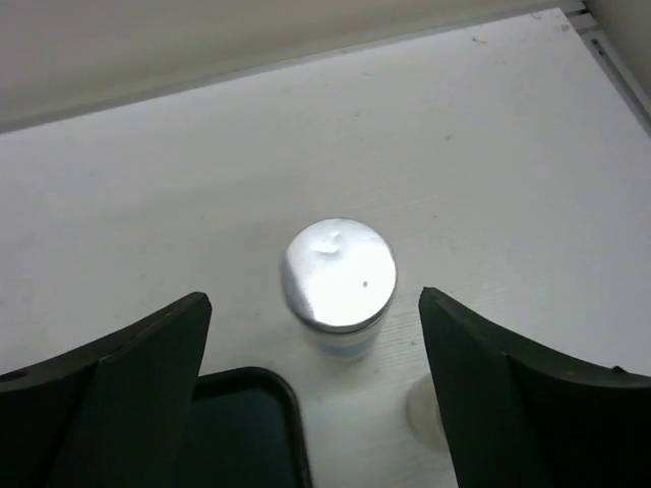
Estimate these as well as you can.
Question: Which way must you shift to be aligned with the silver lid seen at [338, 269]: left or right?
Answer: Right

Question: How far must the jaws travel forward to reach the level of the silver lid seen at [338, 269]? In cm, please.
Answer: 4 centimetres

